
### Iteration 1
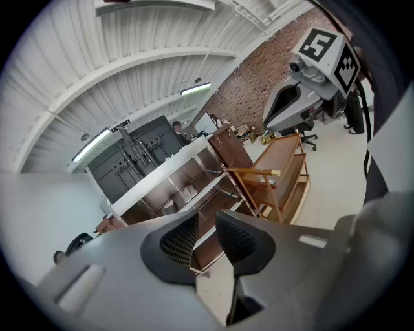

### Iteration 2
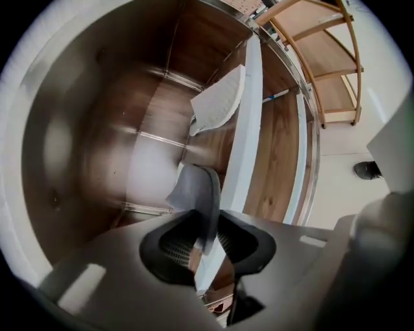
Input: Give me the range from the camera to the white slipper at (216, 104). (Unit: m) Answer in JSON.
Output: {"answer_m": 0.15}
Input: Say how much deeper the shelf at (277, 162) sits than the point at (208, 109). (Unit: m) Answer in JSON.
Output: {"answer_m": 0.15}
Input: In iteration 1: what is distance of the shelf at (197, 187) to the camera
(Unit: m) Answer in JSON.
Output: {"answer_m": 0.78}
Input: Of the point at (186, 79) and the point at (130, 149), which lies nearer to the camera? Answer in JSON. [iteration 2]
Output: {"answer": "point at (130, 149)"}
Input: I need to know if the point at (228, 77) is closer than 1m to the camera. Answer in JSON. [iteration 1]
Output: {"answer": false}
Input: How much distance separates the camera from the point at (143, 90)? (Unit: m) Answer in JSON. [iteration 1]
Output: {"answer_m": 1.74}
